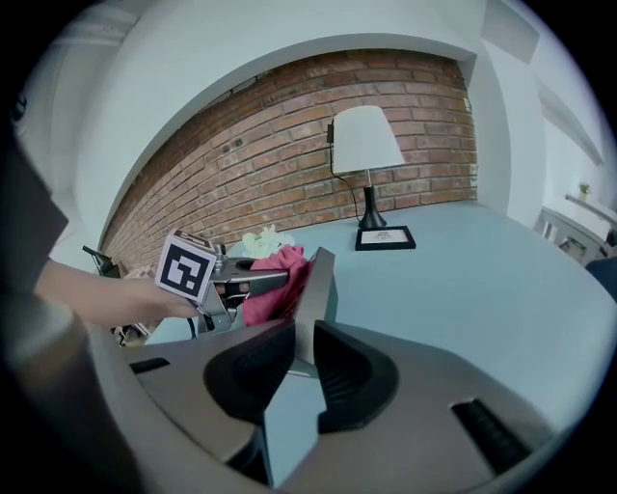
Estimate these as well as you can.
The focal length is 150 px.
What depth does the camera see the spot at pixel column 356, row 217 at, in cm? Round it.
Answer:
59 centimetres
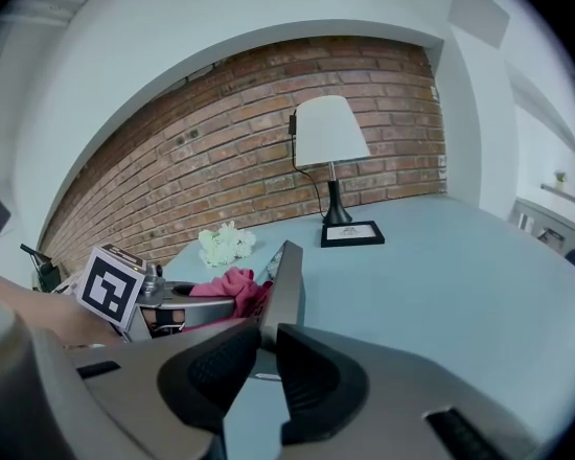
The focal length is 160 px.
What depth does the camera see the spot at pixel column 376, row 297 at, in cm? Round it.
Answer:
22 centimetres
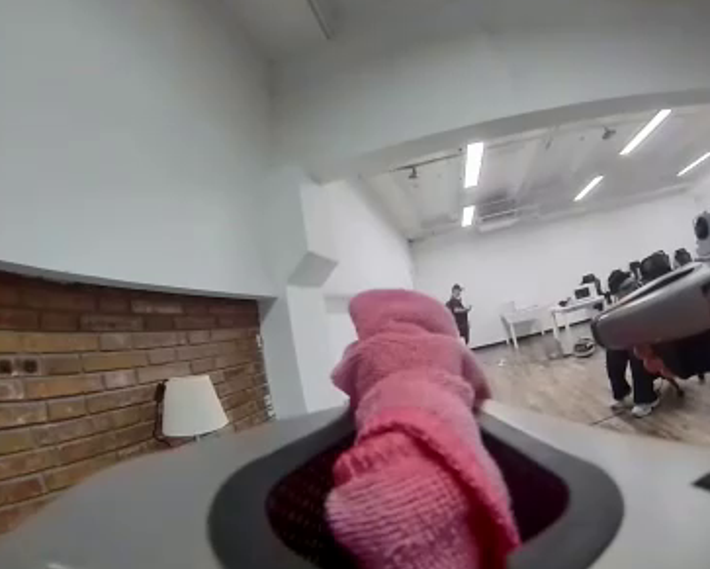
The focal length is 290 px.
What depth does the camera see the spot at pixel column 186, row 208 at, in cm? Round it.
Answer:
104 centimetres
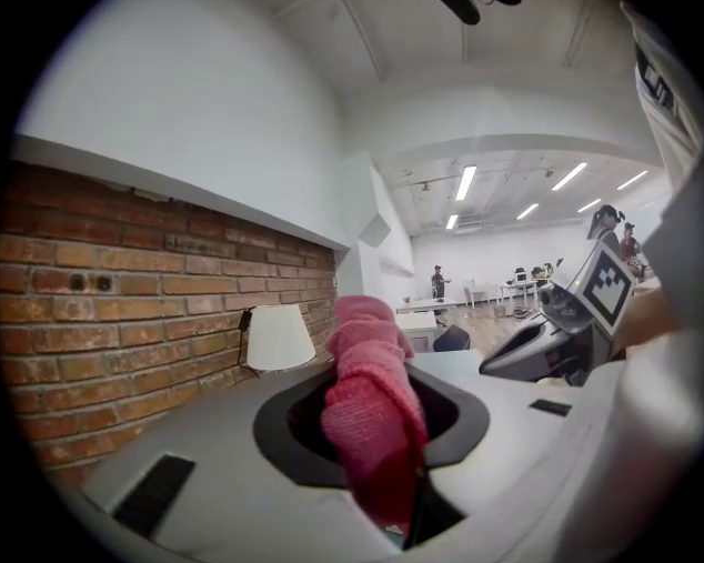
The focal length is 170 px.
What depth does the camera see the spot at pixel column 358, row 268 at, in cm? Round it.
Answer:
106 centimetres
